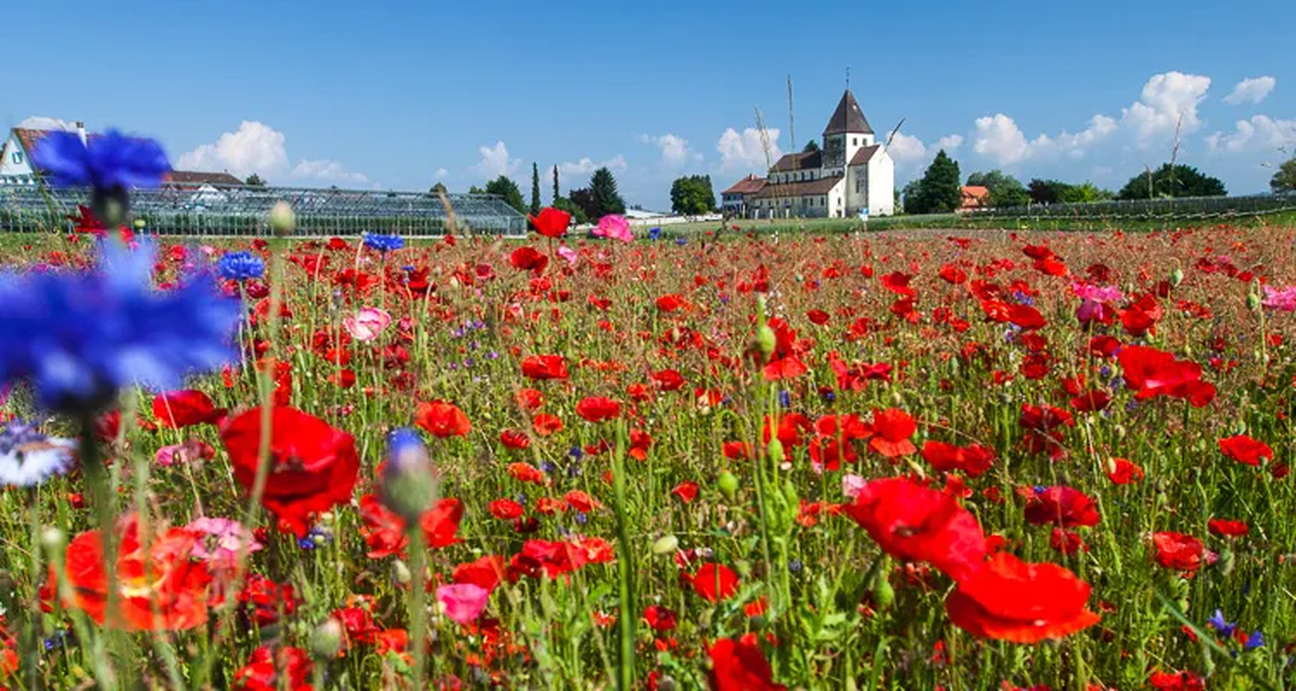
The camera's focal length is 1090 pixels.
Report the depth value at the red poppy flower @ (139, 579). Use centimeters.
About 33.4 centimeters.
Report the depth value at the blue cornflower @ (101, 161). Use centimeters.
About 32.9 centimeters.
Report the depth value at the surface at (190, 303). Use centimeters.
About 32.2 centimeters.
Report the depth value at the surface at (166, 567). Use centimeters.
About 33.3 centimeters.
